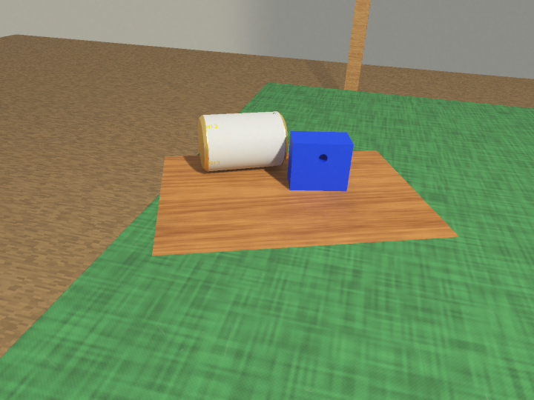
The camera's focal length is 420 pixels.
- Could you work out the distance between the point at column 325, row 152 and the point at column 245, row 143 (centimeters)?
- 10.3 cm
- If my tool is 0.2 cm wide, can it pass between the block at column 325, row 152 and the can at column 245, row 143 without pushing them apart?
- yep
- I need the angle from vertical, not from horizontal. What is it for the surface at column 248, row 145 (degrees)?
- 12°
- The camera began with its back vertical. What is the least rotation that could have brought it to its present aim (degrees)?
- 30°
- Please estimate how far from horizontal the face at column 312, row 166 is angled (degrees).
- 90°
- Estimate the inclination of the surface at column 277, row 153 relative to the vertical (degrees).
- 10°
